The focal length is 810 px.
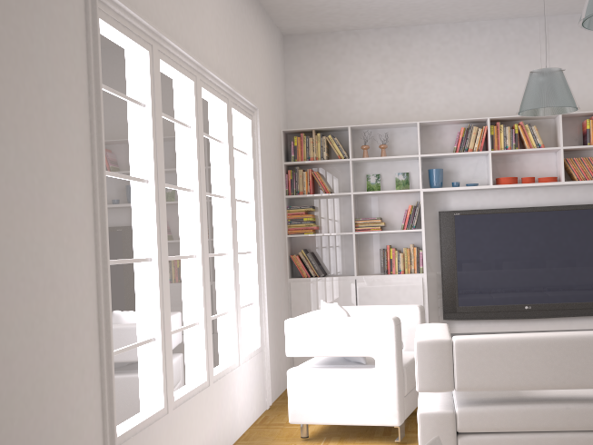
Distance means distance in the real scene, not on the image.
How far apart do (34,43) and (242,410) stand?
351 centimetres

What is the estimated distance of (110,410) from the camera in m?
3.42

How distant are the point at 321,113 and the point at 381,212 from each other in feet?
3.89

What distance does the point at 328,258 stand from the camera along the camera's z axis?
8118 mm

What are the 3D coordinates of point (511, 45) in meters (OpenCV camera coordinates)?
(2.14, -1.76, 7.95)

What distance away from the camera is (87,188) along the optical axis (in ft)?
11.1

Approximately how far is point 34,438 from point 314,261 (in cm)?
520

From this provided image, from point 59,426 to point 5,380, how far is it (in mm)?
429

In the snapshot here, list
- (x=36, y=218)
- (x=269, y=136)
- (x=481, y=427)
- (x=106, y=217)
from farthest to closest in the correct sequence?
(x=269, y=136)
(x=481, y=427)
(x=106, y=217)
(x=36, y=218)

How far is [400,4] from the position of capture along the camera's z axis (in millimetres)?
7363

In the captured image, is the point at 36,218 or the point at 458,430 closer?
the point at 36,218

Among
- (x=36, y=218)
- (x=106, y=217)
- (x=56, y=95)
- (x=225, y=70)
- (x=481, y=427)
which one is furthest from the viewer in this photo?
(x=225, y=70)

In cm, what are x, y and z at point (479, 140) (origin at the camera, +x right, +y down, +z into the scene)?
(175, -79, 765)

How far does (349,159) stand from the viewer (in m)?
7.82

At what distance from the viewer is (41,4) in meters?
3.06

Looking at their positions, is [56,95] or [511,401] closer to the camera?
[56,95]

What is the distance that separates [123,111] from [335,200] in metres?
4.35

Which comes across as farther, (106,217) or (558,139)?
(558,139)

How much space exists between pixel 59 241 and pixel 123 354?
0.89 m

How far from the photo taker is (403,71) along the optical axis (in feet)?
26.7

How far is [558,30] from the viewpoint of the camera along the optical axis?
789 centimetres

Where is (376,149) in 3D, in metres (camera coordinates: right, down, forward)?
(0.80, -0.73, 8.06)

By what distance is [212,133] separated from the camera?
555 centimetres
